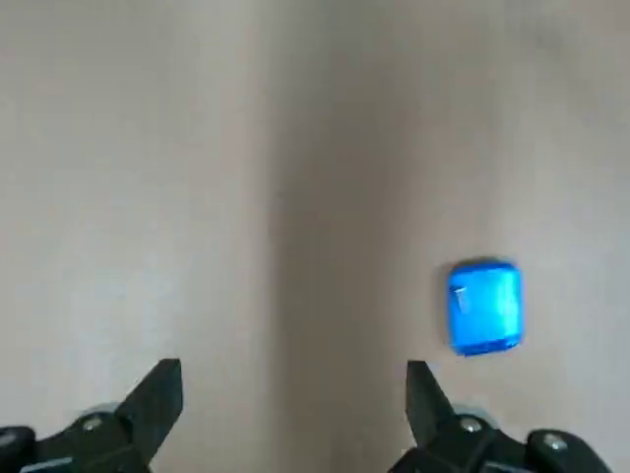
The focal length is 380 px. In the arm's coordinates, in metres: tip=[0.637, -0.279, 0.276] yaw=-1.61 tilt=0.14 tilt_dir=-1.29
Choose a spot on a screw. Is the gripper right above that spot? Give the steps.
Screw: at (554, 440)
Where the gripper would land: (279, 266)
Gap right in the image ≈ 0.056 m
Gap up in the image ≈ 0.010 m, ignoring height (the point only appears below the landing spot because of the viewpoint)
Image right, in the arm's axes = (cos(yaw), sin(yaw)) = (cos(-1.61), sin(-1.61)) = (-0.039, -0.999)
Image up, in the arm's axes = (-sin(yaw), cos(yaw)) = (0.999, -0.039)
Move = gap right × image right + gap up × image up = 0.056 × (-0.039, -0.999) + 0.010 × (0.999, -0.039) = (0.008, -0.056) m
Target = tip + move = (0.637, -0.279) + (0.008, -0.056) = (0.645, -0.335) m
Distance to move = √(0.008² + (-0.056)²) = 0.057 m
Lined up (within 0.02 m)? 0.057 ≥ 0.02, so no
